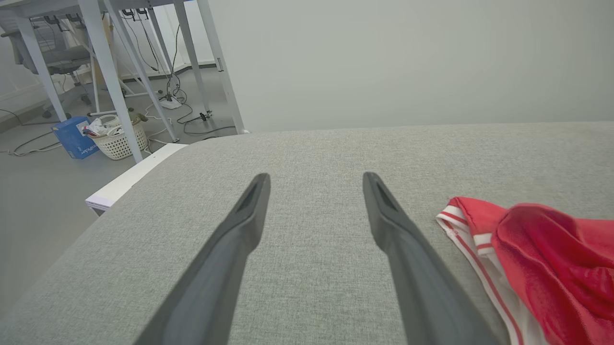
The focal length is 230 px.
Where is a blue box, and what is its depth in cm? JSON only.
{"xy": [72, 141], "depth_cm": 126.8}
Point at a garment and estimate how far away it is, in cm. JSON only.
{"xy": [542, 259], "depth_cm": 14.3}
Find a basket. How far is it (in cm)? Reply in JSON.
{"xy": [117, 141], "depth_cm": 119.1}
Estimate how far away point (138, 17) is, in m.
1.874
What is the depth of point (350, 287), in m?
0.181
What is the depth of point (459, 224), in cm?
20.2
